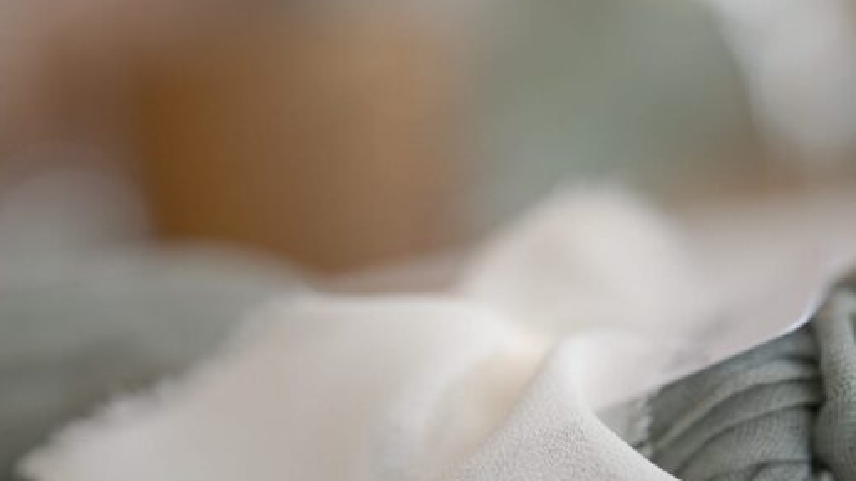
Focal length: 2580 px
the out-of-focus amber object/the spot at pixel column 106, row 379 closer to camera = The spot at pixel column 106, row 379.
the spot at pixel column 550, row 59 range from camera = 682 mm.
the spot at pixel column 225, row 143 distance from viewpoint = 654 mm.
the out-of-focus amber object at pixel column 304, row 129 to the spot at pixel column 550, row 59 straight line = 78 mm.
the spot at pixel column 674, row 431 depth value = 268 mm.
straight-line distance the spot at pixel column 225, row 143 to the spot at pixel column 106, row 379 = 363 mm.
